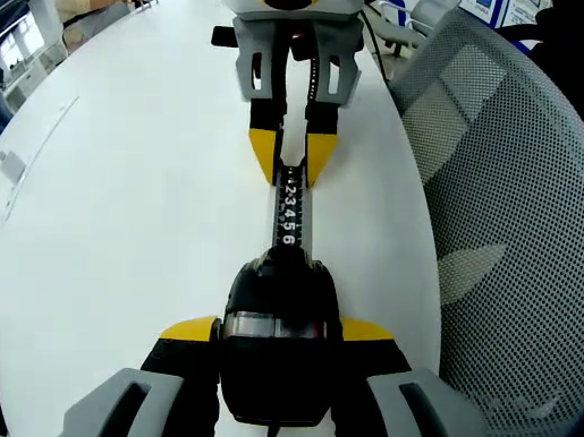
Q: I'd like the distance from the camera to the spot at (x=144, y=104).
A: 10.4 in
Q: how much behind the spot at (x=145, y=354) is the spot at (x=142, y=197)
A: 2.4 in
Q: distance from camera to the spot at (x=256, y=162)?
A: 8.4 in
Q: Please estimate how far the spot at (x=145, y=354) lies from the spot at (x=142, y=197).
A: 5.6 in
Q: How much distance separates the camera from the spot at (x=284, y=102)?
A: 6.5 in
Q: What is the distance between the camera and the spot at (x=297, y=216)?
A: 7.3 in
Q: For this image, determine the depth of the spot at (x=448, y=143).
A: 8.1 in
